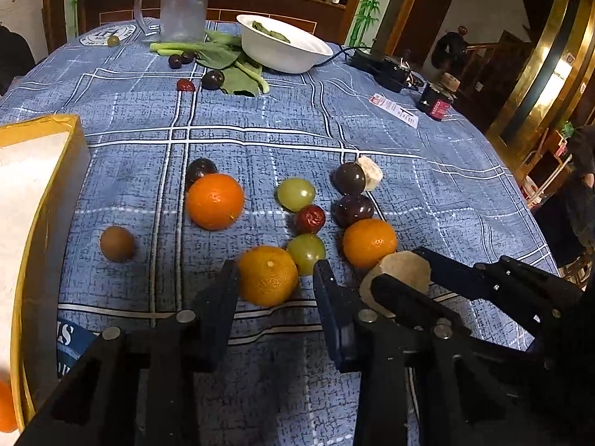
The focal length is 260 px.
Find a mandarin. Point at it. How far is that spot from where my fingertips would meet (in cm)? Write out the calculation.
Where the fingertips would meet: pixel (276, 267), depth ≈ 13.1 cm
Mandarin: pixel (268, 280), depth ≈ 12.0 cm
Forward = object depth - fingertip depth = 12.0 - 13.1 = -1.1 cm
Right of the fingertips ≈ -0.4 cm
Down from the fingertips ≈ 0.4 cm
Total distance = sqrt(forward^2 + right^2 + down^2) = sqrt((-1.1)^2 + (-0.4)^2 + 0.4^2) = 1.2 cm
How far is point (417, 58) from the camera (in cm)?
360.9
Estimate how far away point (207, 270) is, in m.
0.14
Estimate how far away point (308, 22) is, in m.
0.86
